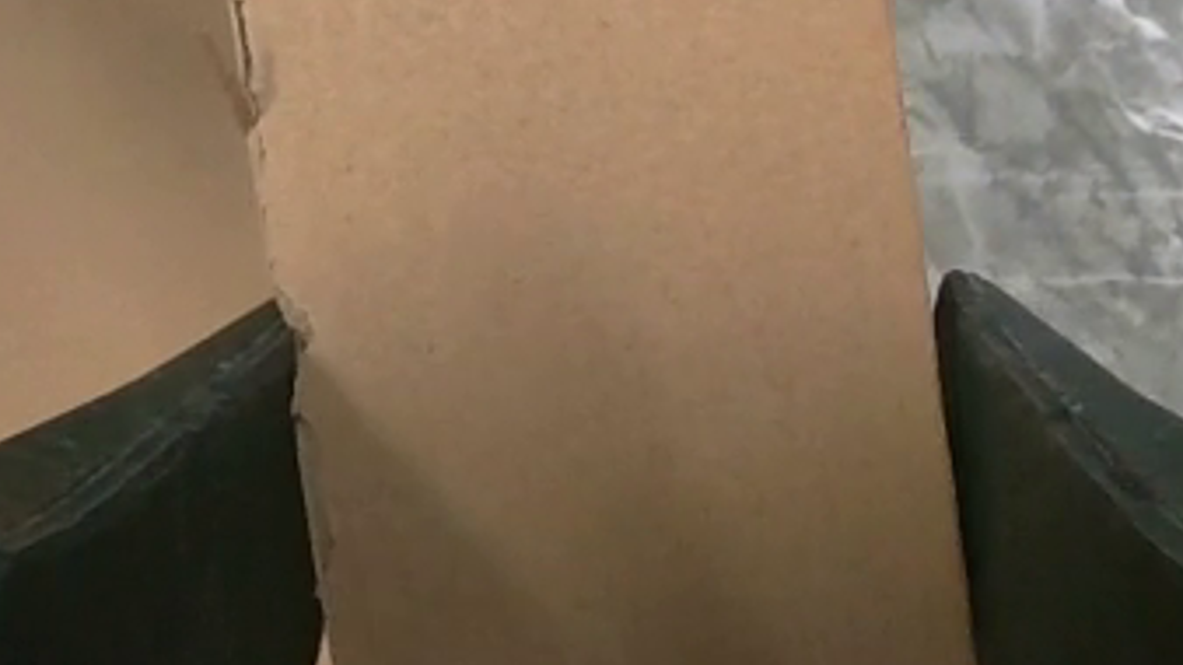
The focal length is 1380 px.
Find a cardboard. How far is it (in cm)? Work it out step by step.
Pixel: (568, 54)
Edges: (311, 346), (922, 264)
Size in pixels = sqrt((922 - 311)^2 + (346 - 264)^2) = 616 px
Physical size: about 5.6 cm
Distance = focal length * physical size / size in pixels = 1380 * 5.6 / 616 = 12.5 cm
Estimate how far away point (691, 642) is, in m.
0.124
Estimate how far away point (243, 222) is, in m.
0.301
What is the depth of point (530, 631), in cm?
12.4
